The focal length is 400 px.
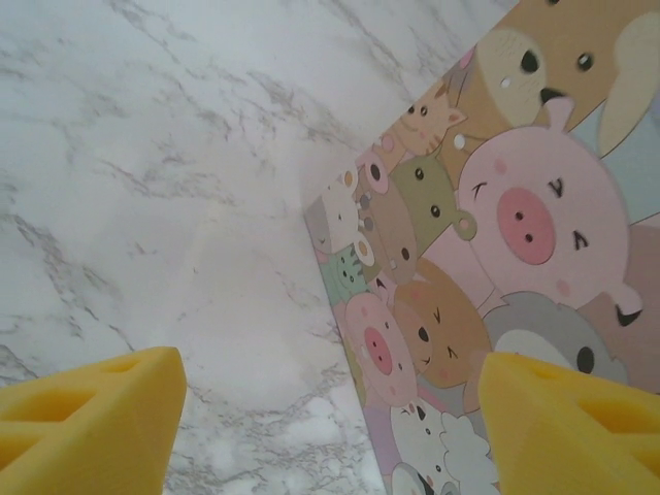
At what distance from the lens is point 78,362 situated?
203mm

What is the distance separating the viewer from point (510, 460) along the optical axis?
80mm

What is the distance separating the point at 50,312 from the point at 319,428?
163mm

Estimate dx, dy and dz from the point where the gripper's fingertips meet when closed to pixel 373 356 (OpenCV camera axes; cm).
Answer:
(2.6, 3.4, 14.0)

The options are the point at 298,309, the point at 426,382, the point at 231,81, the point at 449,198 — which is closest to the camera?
the point at 449,198

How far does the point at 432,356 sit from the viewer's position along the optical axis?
19.1 cm

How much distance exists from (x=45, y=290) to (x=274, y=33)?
244 mm

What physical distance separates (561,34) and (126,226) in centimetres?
22.3

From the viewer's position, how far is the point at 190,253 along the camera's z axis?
0.796 ft

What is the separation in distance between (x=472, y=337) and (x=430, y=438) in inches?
2.86

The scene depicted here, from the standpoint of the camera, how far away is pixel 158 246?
0.24 meters

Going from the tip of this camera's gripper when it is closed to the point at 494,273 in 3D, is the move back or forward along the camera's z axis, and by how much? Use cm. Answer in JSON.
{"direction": "forward", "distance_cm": 5.5}

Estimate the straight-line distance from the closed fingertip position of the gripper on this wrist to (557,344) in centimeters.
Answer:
8.5

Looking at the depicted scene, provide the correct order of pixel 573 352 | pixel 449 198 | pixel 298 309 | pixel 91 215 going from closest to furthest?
pixel 573 352 < pixel 449 198 < pixel 91 215 < pixel 298 309

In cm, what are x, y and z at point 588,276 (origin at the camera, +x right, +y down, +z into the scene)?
(7.9, 0.9, 12.1)

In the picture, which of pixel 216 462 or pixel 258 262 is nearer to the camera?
pixel 216 462

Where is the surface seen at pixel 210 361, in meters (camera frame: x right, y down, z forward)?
(-0.067, 0.066, 0.230)

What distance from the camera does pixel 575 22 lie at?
0.11 m

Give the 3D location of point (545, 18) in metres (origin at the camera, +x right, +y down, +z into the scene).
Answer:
(0.064, -0.067, 0.116)

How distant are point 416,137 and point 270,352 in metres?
0.15

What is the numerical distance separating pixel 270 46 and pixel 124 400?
0.30m

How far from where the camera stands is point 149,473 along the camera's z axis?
0.263ft

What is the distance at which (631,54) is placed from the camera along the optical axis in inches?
3.96

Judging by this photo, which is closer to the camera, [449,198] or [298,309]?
[449,198]

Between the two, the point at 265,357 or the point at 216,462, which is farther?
the point at 265,357

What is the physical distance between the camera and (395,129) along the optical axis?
7.13 inches

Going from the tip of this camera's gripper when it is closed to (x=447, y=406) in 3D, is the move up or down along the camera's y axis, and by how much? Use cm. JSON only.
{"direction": "down", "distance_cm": 4.6}
